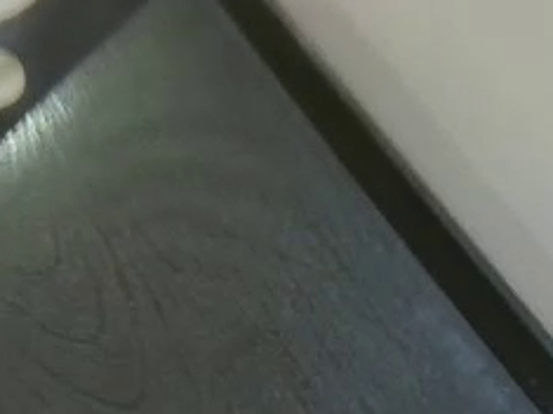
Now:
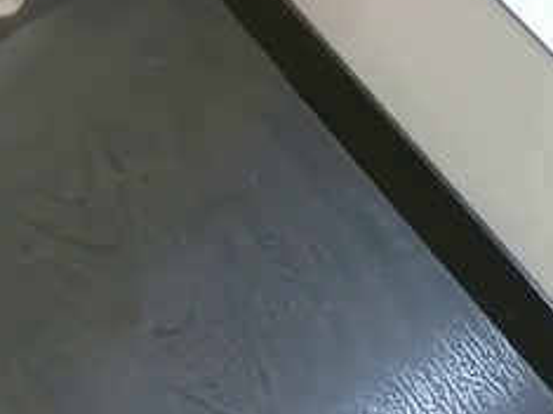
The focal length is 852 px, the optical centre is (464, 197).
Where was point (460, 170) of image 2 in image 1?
out of view
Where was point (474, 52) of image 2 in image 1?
out of view
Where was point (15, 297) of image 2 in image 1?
out of view
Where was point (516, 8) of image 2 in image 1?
out of view
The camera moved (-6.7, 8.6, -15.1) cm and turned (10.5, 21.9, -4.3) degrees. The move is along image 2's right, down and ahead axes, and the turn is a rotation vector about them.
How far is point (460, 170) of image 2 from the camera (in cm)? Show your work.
Match in image 1: out of view, so can't triangulate
Depth ≈ 42.1 cm
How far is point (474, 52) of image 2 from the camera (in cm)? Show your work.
Match in image 1: out of view, so can't triangulate
Depth ≈ 45.1 cm
